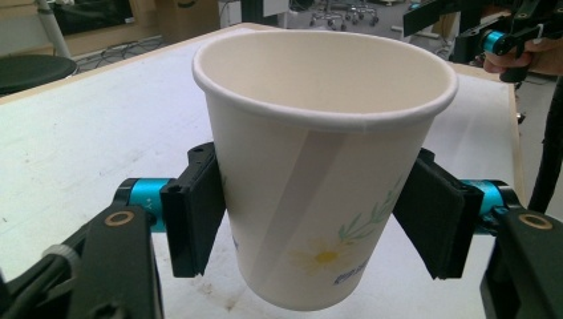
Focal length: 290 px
Operator: Jaw opening for the cup? Measure in centimeters. Answer in JSON.
Robot: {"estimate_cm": 5.6}
Operator: How big is the cup along its longest side? Measure in centimeters. Answer in JSON.
Robot: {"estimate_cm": 8.0}
